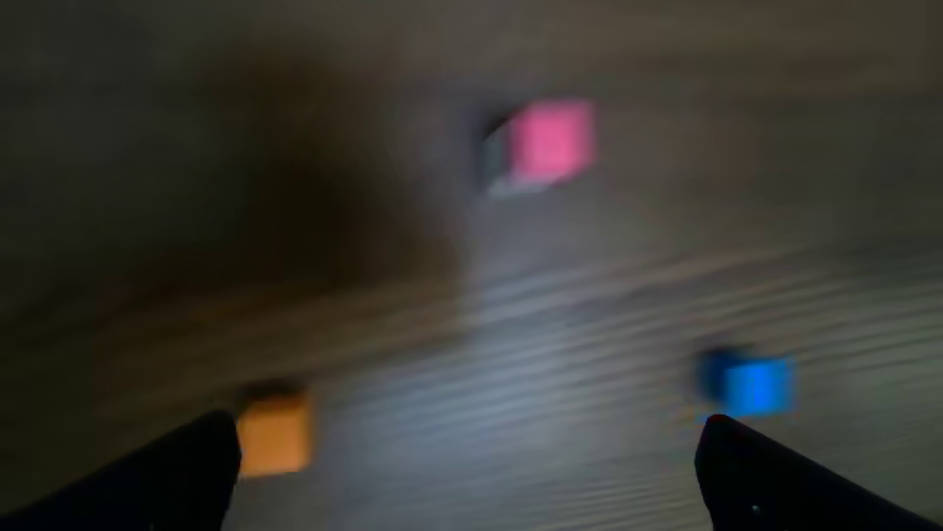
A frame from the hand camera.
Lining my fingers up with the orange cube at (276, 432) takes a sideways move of 8.3 centimeters to the left.
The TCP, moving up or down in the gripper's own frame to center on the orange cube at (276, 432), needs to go 7.8 centimeters down.
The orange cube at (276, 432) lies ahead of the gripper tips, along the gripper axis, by 7.2 centimeters.
